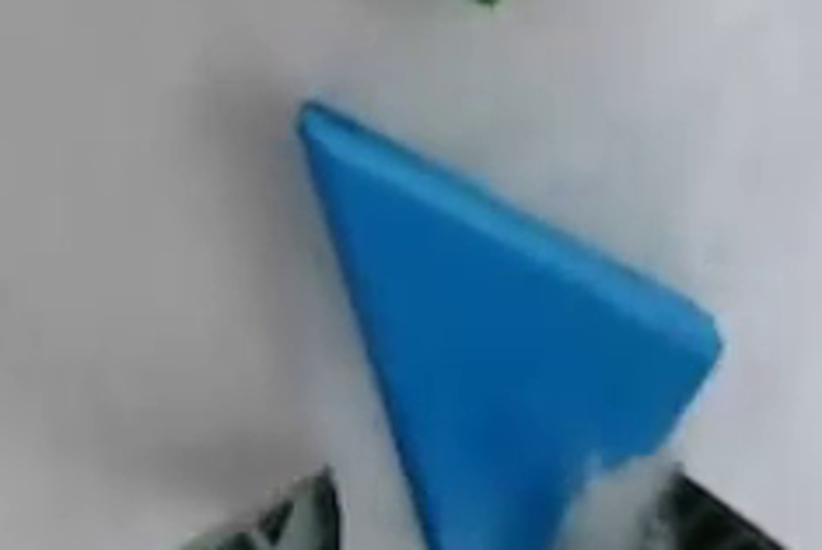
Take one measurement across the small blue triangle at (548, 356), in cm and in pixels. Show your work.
Actual span ≈ 2.4 cm
Endpoints: (381, 409), (698, 309)
Span in pixels = √((698 − 381)² + (409 − 309)²) = 332 px
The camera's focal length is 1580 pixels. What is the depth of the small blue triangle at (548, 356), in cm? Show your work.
Distance = focal length × actual span ÷ span in pixels = 1580 × 2.4 ÷ 332 = 11.4 cm
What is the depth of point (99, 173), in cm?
11.4
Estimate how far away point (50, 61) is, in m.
0.11
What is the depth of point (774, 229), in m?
0.12
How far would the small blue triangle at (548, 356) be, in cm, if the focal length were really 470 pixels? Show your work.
Distance = focal length × actual span ÷ span in pixels = 470 × 2.4 ÷ 332 = 3.4 cm
